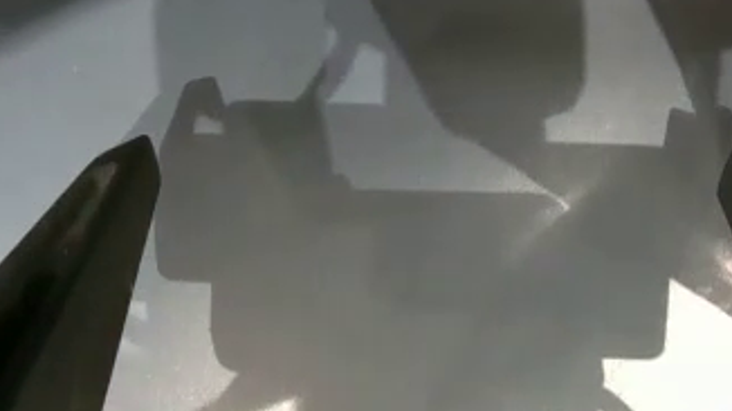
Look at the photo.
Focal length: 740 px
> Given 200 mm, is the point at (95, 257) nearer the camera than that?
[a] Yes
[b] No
a
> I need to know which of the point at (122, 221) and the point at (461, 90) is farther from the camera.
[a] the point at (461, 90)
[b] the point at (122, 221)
a
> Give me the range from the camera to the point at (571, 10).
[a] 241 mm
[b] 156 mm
b
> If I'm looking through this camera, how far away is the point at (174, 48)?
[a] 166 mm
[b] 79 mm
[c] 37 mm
a
